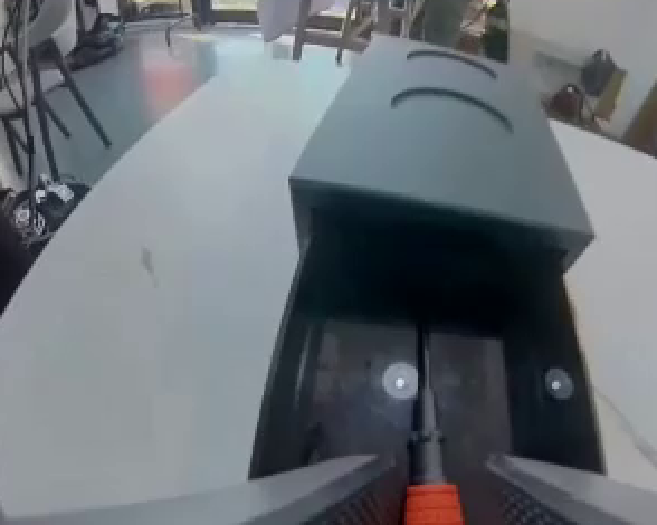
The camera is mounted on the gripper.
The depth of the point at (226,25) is 306.4 cm.
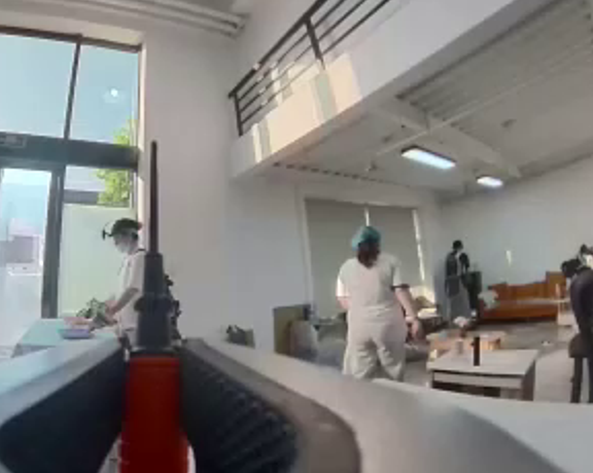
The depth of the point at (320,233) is 503.7 cm.
